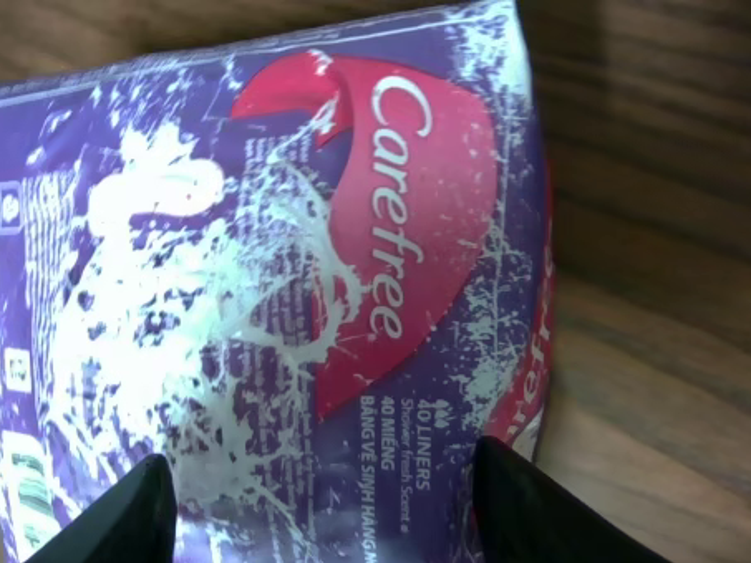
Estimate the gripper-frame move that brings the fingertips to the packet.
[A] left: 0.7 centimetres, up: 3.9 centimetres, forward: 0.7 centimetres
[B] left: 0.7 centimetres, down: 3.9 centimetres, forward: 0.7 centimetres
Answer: A
